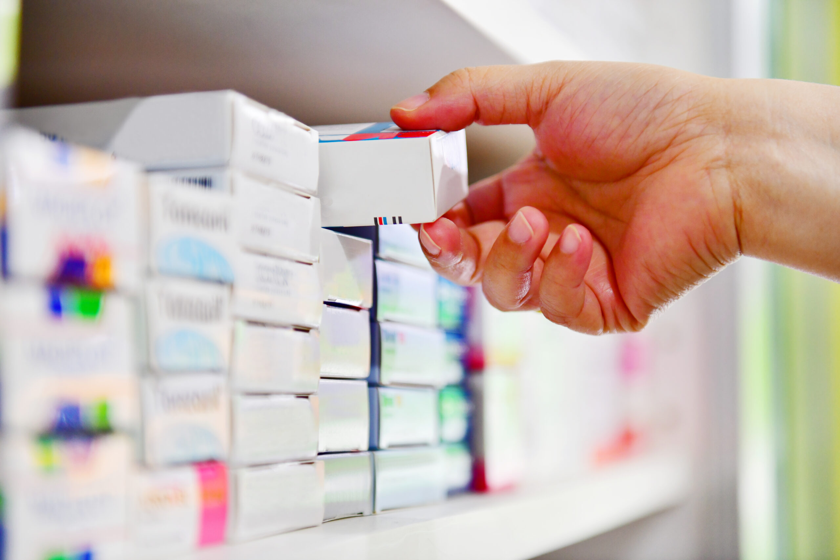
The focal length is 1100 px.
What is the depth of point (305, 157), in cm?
43.7
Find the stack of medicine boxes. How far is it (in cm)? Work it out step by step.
Position in the image: (221, 310)
Edge pixels: (201, 95), (244, 538)
Size in the image = sqrt((244 - 201)^2 + (538 - 95)^2) = 445 px
Real size: about 16.0 cm
Distance from the camera = focal length * real size / size in the image = 1100 * 16.0 / 445 = 39.6 cm
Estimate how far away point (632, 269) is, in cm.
56.6
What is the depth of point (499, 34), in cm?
53.6
